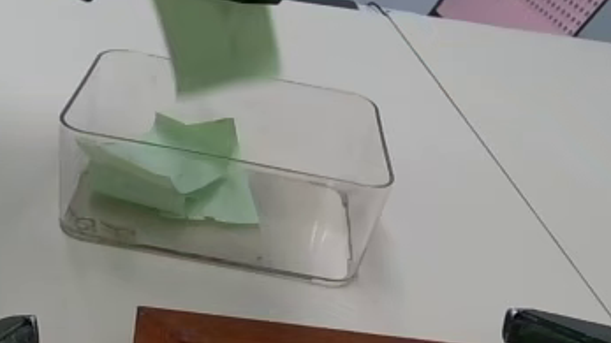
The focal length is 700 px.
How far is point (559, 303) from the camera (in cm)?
32.4
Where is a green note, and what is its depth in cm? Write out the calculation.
Location: (219, 39)
Endpoints: (163, 24), (265, 5)
Span in the image = √((265 - 163)² + (24 - 5)²) = 104 px
Actual span ≈ 4.4 cm
Distance from the camera = focal length × actual span / span in the image = 700 × 4.4 / 104 = 29.6 cm
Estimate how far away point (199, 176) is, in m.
0.304
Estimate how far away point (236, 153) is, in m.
0.373
